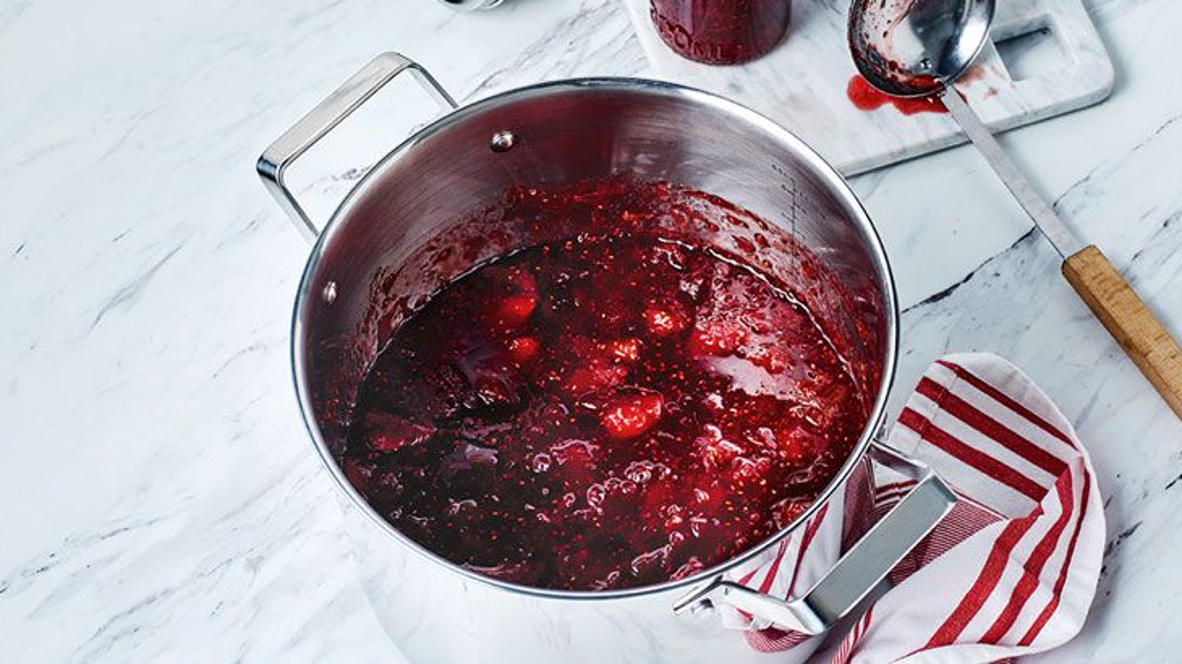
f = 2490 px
object width the stainless steel pot rim @ [562, 88] (millimetres) ... 257
viewer distance to the stainless steel pot rim @ [562, 88] (millimetres) ... 1108
the stainless steel pot rim @ [562, 88]–the metal ladle @ [935, 52] distance (millimetres) ... 221
